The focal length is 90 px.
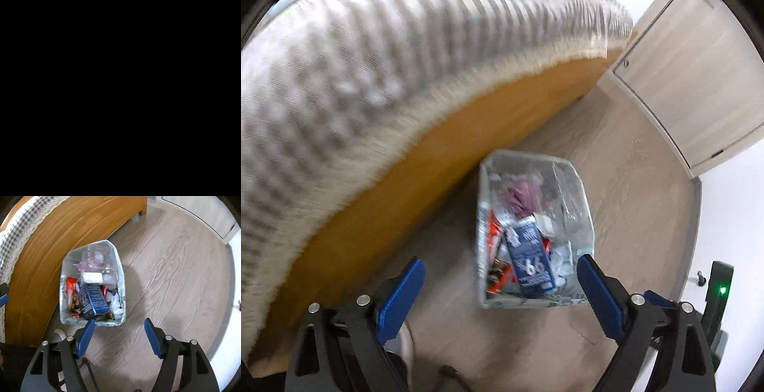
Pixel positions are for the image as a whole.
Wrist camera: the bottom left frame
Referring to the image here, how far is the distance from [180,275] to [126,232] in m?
0.437

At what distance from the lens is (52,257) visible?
0.791 feet

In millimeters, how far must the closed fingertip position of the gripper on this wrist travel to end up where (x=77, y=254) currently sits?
321

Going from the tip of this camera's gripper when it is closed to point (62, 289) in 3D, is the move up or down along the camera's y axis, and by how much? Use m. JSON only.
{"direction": "up", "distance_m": 0.062}

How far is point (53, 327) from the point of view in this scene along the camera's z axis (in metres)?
0.469

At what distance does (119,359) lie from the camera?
0.402m

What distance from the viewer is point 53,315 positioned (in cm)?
48.0

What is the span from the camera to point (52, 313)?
0.420 meters

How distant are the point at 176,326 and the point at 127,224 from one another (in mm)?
715

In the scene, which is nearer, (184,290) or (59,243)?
(59,243)

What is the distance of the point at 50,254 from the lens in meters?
0.230

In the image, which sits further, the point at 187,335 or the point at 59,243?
the point at 187,335

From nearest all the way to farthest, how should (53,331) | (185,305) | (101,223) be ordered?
(101,223) < (185,305) < (53,331)

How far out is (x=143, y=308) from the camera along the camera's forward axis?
1.385 ft

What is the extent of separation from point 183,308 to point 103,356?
488 millimetres

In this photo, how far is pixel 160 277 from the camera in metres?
0.432

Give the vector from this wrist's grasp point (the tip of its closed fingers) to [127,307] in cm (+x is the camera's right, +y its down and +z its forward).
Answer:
(3.6, 1.4, 30.4)

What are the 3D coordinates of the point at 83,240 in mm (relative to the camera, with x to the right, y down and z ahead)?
(-153, -237, 322)

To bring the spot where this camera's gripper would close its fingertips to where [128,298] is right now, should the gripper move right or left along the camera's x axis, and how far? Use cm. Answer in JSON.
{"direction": "right", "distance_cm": 3.9}

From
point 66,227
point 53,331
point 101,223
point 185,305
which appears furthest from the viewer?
point 53,331

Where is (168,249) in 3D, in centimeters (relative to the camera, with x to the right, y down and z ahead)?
(28.8, -28.0, 44.5)

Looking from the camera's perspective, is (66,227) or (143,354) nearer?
(66,227)

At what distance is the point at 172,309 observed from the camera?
398 mm

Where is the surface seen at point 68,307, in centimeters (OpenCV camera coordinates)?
(-18.8, 4.0, 30.3)

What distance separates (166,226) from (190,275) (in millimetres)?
414

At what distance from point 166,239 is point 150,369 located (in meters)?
0.769

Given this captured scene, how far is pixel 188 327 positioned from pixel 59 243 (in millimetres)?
679
